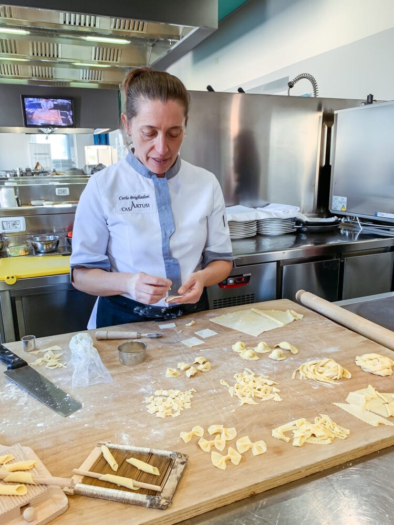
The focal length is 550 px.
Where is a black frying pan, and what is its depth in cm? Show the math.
Pixel: (319, 226)
Edge pixels: (302, 226), (338, 226)
Size in pixels = 338 - 302 = 36 px
Actual size ≈ 18.9 cm
Depth = focal length × actual size / size in pixels = 550 × 18.9 / 36 = 288.8 cm
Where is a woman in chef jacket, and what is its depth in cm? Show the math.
Pixel: (150, 217)
Edge pixels: (142, 319), (161, 72)
Size in pixels = √((161 - 142)² + (319 - 72)²) = 248 px
Actual size ≈ 78.0 cm
Depth = focal length × actual size / size in pixels = 550 × 78.0 / 248 = 173.0 cm
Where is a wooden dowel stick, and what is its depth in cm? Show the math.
Pixel: (134, 482)
Edge pixels: (72, 470), (161, 489)
Size in pixels = √((161 - 72)² + (489 - 470)²) = 91 px
Actual size ≈ 17.2 cm
Depth = focal length × actual size / size in pixels = 550 × 17.2 / 91 = 104.0 cm
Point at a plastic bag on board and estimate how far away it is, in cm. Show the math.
Pixel: (86, 362)
Edge pixels: (77, 333), (94, 384)
Size in pixels = √((94 - 77)² + (384 - 333)²) = 54 px
Actual size ≈ 13.9 cm
Depth = focal length × actual size / size in pixels = 550 × 13.9 / 54 = 141.6 cm
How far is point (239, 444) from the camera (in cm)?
113.6
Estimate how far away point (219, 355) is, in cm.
149.6
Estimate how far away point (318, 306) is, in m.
1.762
